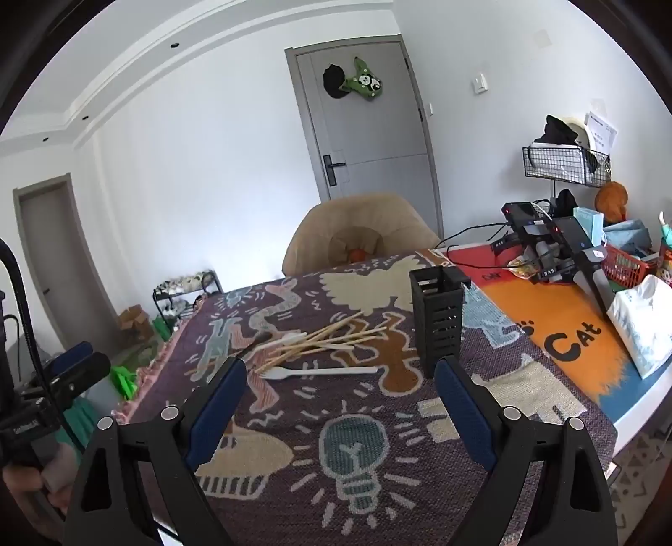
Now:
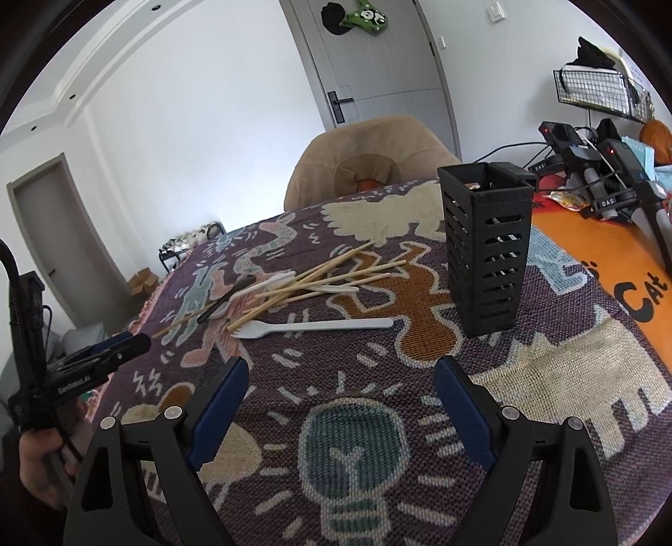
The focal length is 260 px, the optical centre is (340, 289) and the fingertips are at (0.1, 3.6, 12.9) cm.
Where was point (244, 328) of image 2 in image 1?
[269, 372]
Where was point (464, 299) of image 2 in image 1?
[423, 355]
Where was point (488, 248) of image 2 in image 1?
[435, 325]
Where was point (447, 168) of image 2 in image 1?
[414, 271]
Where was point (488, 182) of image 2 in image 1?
[442, 279]
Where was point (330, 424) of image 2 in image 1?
[339, 430]
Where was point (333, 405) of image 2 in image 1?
[340, 419]
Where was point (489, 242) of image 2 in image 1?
[436, 321]
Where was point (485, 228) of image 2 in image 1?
[433, 314]
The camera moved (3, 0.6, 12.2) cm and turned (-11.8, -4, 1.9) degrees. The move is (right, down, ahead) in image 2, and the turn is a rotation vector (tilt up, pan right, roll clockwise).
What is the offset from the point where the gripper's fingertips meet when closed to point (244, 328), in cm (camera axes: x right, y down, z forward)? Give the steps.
In image 1: (269, 372)
Lens distortion: small
Corrected for the turn = (269, 372) rotated by (11.8, 4, -1.9) degrees = (293, 317)
Parallax in x = 293 - 244 = 49 px
Pixels from centre = 293 - 340 = -47 px
Depth = (focal length * move right - pixels from centre * move ahead) / parallax = (260 * 3 - (-47) * 12.2) / 49 = (780 - (-573.4)) / 49 = 1353.4 / 49 = 27.6 cm
Right of the camera: about -10.8 cm
Down from the camera: about 4.4 cm
Offset = (right, down, depth) - fingertips = (-10.8, 4.4, 27.6) - (0.1, 3.6, 12.9) = (-10.9, 0.8, 14.7) cm
If I closed now, would that point be between the fingertips? no
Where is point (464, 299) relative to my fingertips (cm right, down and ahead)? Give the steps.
In image 1: (423, 355)
Lens distortion: too large to triangulate
Depth by eye: about 19.0 cm
Right of the camera: about 9.9 cm
Down from the camera: about 0.8 cm
Offset = (right, down, depth) - fingertips = (9.9, 0.8, 19.0) - (0.1, 3.6, 12.9) = (9.8, -2.8, 6.1) cm
If I closed now, would that point be between the fingertips? no
